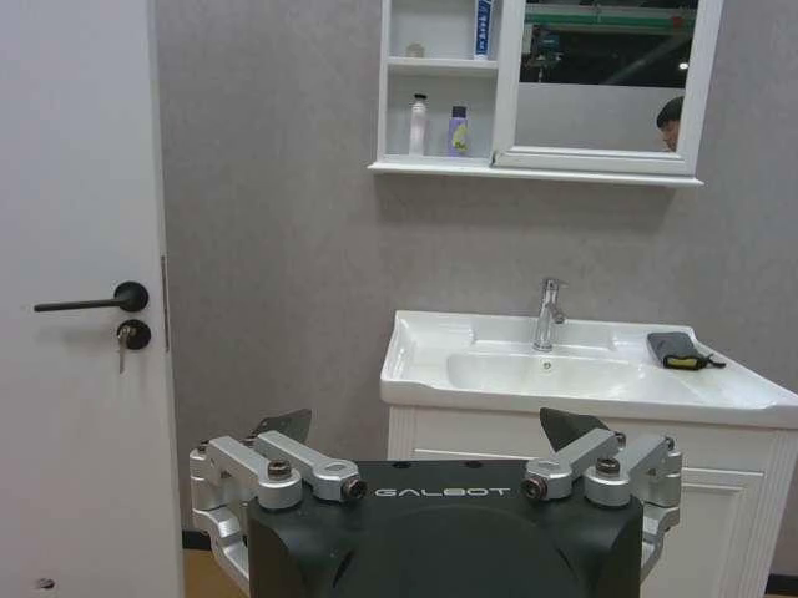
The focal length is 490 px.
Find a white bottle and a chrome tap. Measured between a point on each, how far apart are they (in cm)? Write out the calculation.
White bottle: pixel (419, 106), depth ≈ 117.6 cm
Chrome tap: pixel (550, 310), depth ≈ 123.5 cm
Gap in the image plane ≈ 59.6 cm
Depth gap = 123.5 − 117.6 = 5.9 cm
Total distance = √(gap in the image plane² + depth gap²) = √(59.6² + 5.9²) = 59.9 cm
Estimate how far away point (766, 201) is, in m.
1.237
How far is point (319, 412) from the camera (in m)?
1.432
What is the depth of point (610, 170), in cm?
114.0
